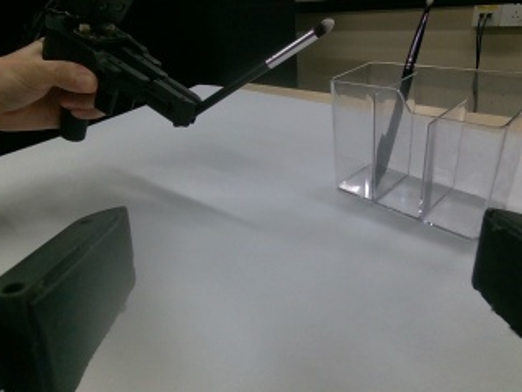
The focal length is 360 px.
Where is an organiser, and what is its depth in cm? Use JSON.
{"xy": [457, 170], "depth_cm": 23.1}
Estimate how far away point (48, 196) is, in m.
0.391
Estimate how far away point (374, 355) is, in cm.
18.6
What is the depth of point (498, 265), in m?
0.080
